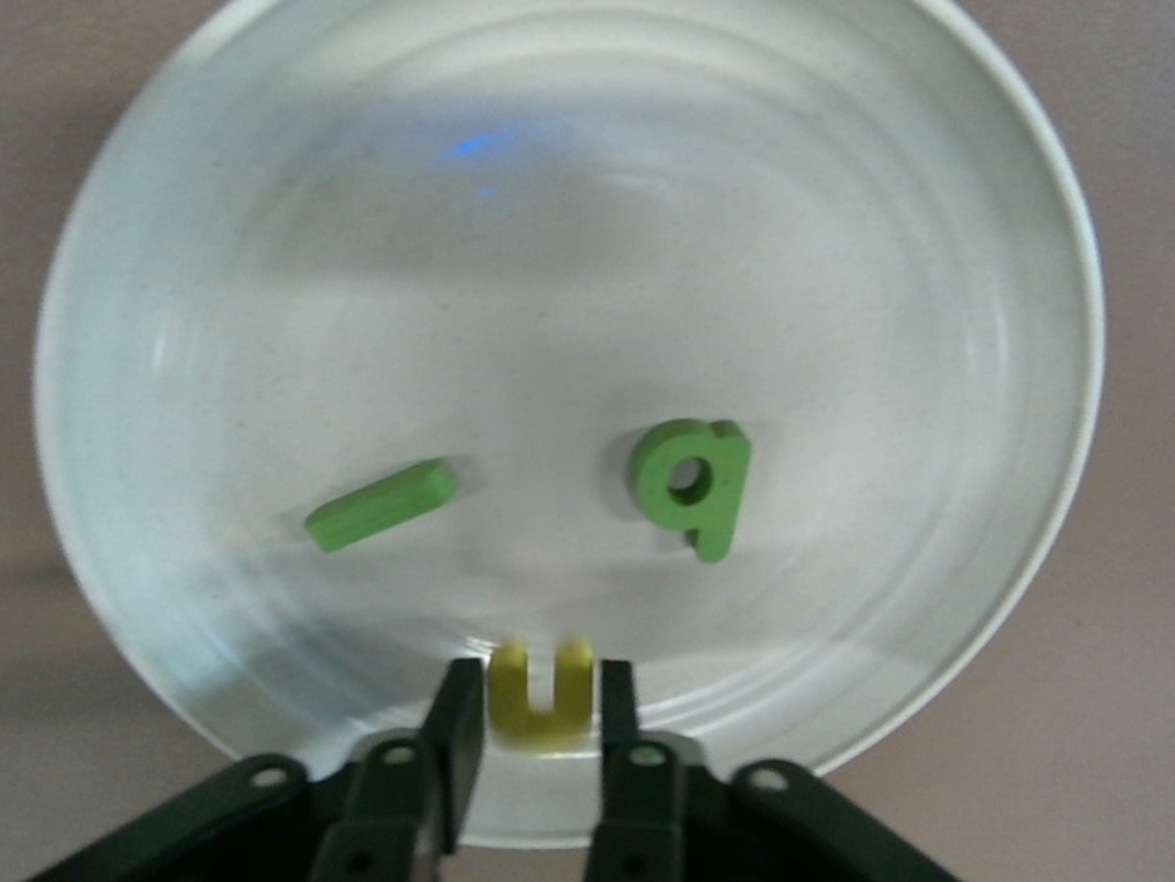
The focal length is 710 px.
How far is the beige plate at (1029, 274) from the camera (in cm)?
12.7
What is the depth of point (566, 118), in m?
0.127
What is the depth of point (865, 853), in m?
0.094
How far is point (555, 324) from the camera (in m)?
0.144
